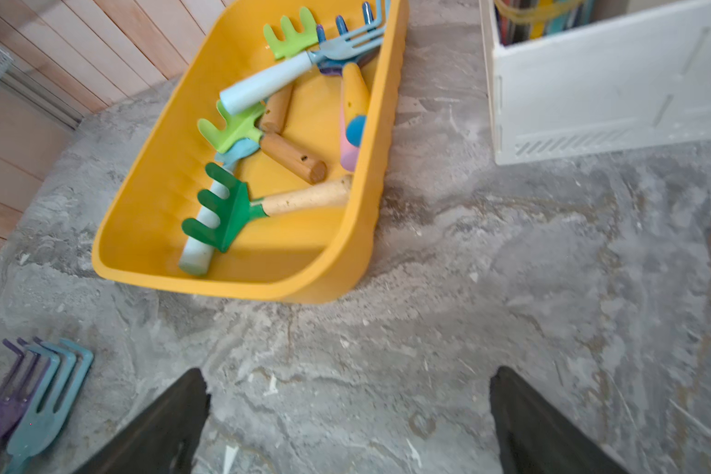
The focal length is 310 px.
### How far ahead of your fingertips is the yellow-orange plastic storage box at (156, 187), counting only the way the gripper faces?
Approximately 21.4 cm.

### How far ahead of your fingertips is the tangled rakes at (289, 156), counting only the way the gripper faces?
Approximately 21.5 cm.

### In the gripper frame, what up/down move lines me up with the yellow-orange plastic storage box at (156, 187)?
Down 2.8 cm.

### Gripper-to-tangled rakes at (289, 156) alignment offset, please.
Left 5.9 cm, up 0.2 cm.

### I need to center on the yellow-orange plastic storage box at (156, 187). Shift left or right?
Left.

